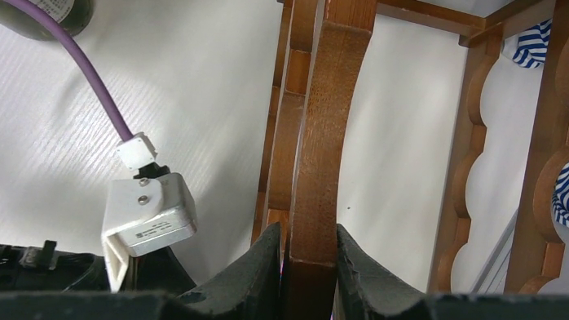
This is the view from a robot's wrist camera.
Q1. Is the fingertip distance to the bottle shorter than 40 centimeters? Return a boolean.
A1. true

